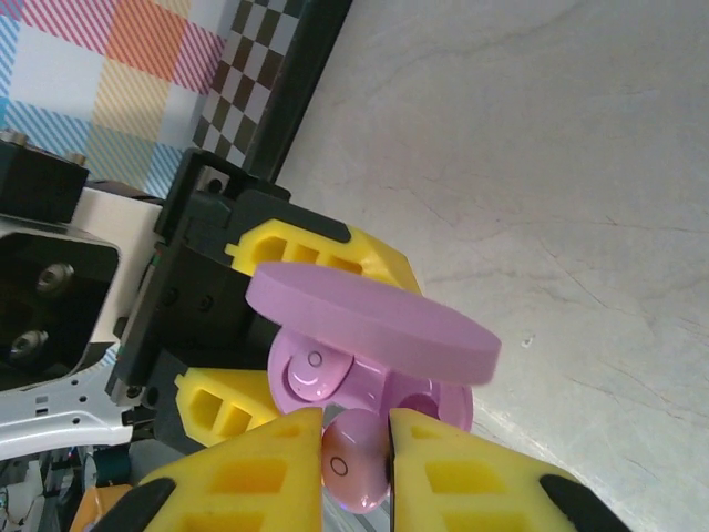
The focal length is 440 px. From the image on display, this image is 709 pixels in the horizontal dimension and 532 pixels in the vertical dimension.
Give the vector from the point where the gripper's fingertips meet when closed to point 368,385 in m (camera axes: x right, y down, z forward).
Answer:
(0.003, -0.005, 0.020)

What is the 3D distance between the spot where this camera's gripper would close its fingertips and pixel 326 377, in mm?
25

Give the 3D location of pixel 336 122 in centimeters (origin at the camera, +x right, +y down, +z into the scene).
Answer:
(-1.4, -15.4, 46.3)

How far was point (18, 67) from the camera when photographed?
1.684 ft

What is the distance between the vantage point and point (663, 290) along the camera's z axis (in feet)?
0.79

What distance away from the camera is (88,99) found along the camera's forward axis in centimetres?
56.7

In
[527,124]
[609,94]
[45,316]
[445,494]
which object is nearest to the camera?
[445,494]

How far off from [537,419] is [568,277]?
94 millimetres

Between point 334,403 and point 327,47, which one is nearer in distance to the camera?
point 334,403

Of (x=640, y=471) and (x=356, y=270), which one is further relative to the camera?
(x=640, y=471)

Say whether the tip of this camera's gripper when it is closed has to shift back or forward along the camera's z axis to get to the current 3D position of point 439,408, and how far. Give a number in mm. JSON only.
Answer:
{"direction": "forward", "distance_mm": 20}

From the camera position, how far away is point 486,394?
1.016ft

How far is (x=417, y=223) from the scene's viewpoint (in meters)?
0.37

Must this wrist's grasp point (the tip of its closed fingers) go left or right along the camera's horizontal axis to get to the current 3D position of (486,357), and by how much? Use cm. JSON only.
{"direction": "right", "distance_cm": 2.7}

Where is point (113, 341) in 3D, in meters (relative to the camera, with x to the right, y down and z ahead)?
(-0.085, 0.027, 0.156)

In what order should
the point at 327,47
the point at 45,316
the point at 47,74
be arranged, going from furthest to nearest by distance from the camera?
the point at 47,74, the point at 327,47, the point at 45,316

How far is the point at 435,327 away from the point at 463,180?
0.907ft

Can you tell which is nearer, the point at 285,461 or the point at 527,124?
the point at 285,461

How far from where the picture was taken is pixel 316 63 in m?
0.48

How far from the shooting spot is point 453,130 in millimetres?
354

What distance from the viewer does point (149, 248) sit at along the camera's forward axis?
0.16 metres

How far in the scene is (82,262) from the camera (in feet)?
0.37

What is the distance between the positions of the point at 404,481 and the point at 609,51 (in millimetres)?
313

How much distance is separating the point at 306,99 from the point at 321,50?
0.05m

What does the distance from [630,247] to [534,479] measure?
9.51 inches

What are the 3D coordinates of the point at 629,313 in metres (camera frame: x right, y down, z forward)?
(0.163, 0.027, 0.252)

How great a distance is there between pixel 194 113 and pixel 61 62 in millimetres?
174
